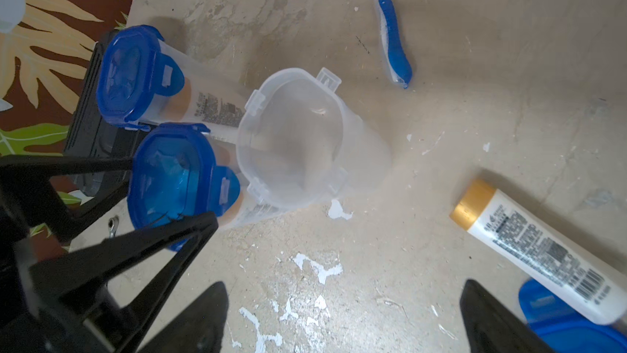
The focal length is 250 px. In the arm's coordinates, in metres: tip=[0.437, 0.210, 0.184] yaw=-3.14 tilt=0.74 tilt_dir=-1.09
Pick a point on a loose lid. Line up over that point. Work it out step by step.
Loose lid: at (586, 343)
Going straight down, the gripper lands at: (409, 239)
Error right in the image ≈ 0.129 m
Error up in the image ≈ -0.063 m
Image right, in the arm's axes = (cos(yaw), sin(yaw)) = (cos(-3.14), sin(-3.14)) = (-1.000, -0.002)
Image up, in the arm's axes = (-sin(yaw), cos(yaw)) = (0.002, -1.000)
Move = error right × image right + error up × image up = 0.129 × (-1.000, -0.002) + (-0.063) × (0.002, -1.000) = (-0.129, 0.063) m
Target = tip + move = (0.437, 0.210) + (-0.129, 0.063) = (0.308, 0.273) m
Distance to move = √((-0.129)² + 0.063²) = 0.144 m
Lined up already (within 0.02 m)? 0.144 ≥ 0.02, so no
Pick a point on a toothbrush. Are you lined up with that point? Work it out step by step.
Toothbrush: at (393, 36)
Going straight down, the gripper lands at: (409, 239)
Error right in the image ≈ -0.006 m
Error up in the image ≈ 0.198 m
Image right, in the arm's axes = (cos(yaw), sin(yaw)) = (cos(-3.14), sin(-3.14)) = (-1.000, -0.002)
Image up, in the arm's axes = (-sin(yaw), cos(yaw)) = (0.002, -1.000)
Move = error right × image right + error up × image up = -0.006 × (-1.000, -0.002) + 0.198 × (0.002, -1.000) = (0.006, -0.198) m
Target = tip + move = (0.437, 0.210) + (0.006, -0.198) = (0.443, 0.012) m
Distance to move = √(0.006² + (-0.198)²) = 0.198 m
Lined up (within 0.02 m)? 0.198 ≥ 0.02, so no
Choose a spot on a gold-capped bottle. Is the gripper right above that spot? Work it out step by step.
Gold-capped bottle: at (541, 248)
Going straight down, the gripper lands at: (409, 239)
Error right in the image ≈ 0.102 m
Error up in the image ≈ 0.003 m
Image right, in the arm's axes = (cos(yaw), sin(yaw)) = (cos(-3.14), sin(-3.14)) = (-1.000, -0.002)
Image up, in the arm's axes = (-sin(yaw), cos(yaw)) = (0.002, -1.000)
Move = error right × image right + error up × image up = 0.102 × (-1.000, -0.002) + 0.003 × (0.002, -1.000) = (-0.102, -0.003) m
Target = tip + move = (0.437, 0.210) + (-0.102, -0.003) = (0.335, 0.207) m
Distance to move = √((-0.102)² + (-0.003)²) = 0.102 m
Lined up (within 0.02 m)? 0.102 ≥ 0.02, so no
